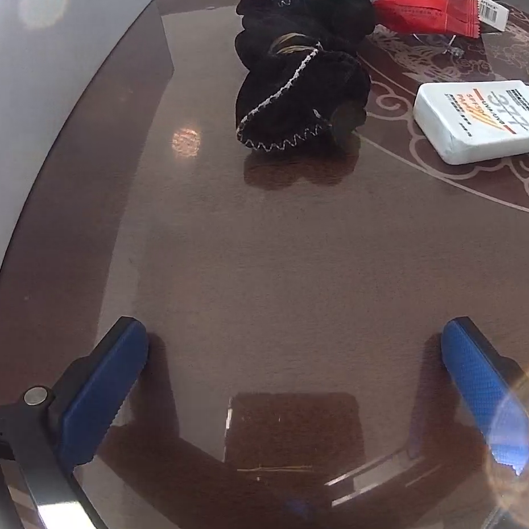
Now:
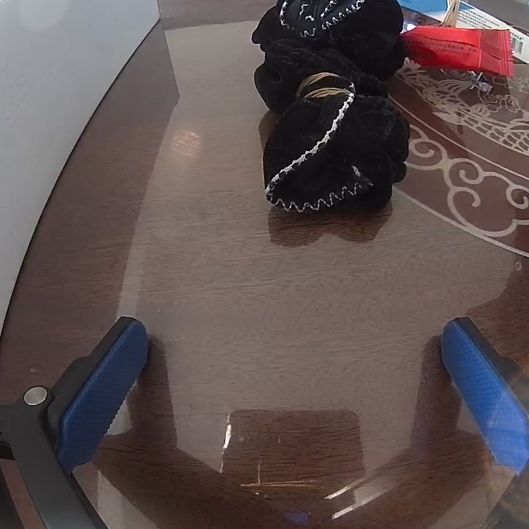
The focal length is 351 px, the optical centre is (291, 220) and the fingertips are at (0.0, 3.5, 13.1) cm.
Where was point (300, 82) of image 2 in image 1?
[272, 42]
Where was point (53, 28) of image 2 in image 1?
[47, 11]
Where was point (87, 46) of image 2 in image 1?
[84, 23]
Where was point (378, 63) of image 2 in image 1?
[347, 27]
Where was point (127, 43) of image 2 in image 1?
[122, 20]
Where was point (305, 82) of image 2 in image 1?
[276, 41]
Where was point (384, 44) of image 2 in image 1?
[353, 9]
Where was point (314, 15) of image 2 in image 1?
out of view
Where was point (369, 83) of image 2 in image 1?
[336, 43]
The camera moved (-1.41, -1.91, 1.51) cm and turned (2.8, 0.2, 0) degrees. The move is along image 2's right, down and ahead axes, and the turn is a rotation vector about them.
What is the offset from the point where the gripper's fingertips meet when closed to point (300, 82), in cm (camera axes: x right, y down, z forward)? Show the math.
Match in image 1: (272, 42)
Lens distortion: too large to triangulate
Depth by eye ≈ 14.5 cm
Right of the camera ≈ 0.4 cm
Down from the camera ≈ -6.0 cm
From the fingertips = (right, down, depth) - fingertips = (0.4, -6.0, 14.5) - (0.0, 3.5, 13.1) = (0.4, -9.5, 1.4) cm
Between the fingers? no
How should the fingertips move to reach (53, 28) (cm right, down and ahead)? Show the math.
Match in image 1: (47, 11)
Lens distortion: too large to triangulate
Depth by eye ≈ 13.3 cm
Right of the camera ≈ -12.6 cm
Down from the camera ≈ -10.1 cm
From the fingertips = (right, down, depth) - fingertips = (-12.6, -10.1, 13.3) - (0.0, 3.5, 13.1) = (-12.6, -13.6, 0.2) cm
Between the fingers? no
